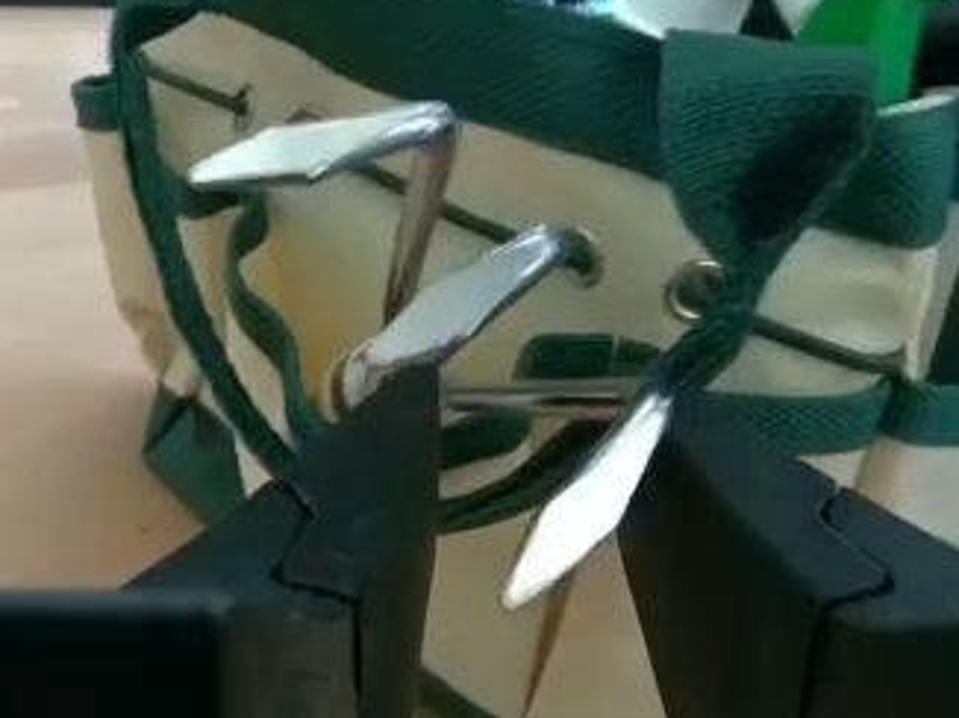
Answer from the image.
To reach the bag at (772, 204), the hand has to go right.
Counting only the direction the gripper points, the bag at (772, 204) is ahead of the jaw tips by 1 centimeter.
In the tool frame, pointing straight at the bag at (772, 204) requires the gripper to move up.
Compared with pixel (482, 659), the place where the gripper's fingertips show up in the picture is higher.
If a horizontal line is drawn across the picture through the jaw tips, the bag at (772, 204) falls above it.
